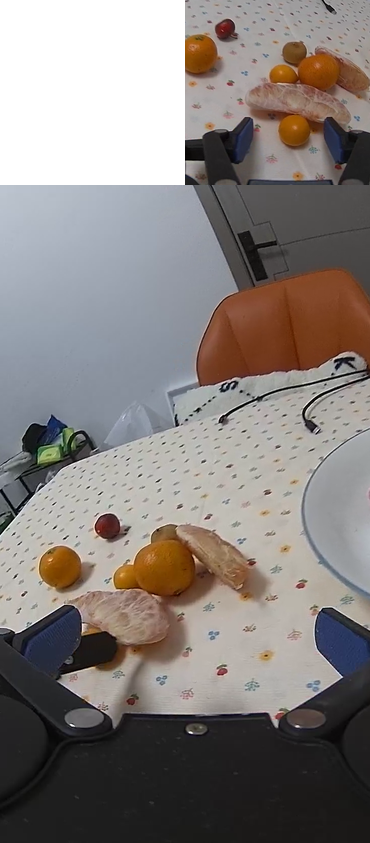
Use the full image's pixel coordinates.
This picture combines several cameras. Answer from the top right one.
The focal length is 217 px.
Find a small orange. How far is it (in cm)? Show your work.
Pixel: (294, 130)
Edge pixels: (278, 130), (310, 130)
Apparent span = 310 − 278 = 32 px
Actual span ≈ 2.6 cm
Depth = focal length × actual span / apparent span = 217 × 2.6 / 32 = 17.6 cm
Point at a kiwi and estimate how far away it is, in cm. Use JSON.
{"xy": [294, 52], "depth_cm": 24.2}
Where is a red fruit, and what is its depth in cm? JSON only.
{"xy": [224, 28], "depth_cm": 24.5}
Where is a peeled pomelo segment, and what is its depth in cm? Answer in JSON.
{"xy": [298, 98], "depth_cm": 18.3}
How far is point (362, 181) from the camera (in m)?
0.06
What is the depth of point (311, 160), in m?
0.17
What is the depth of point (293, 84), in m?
0.20
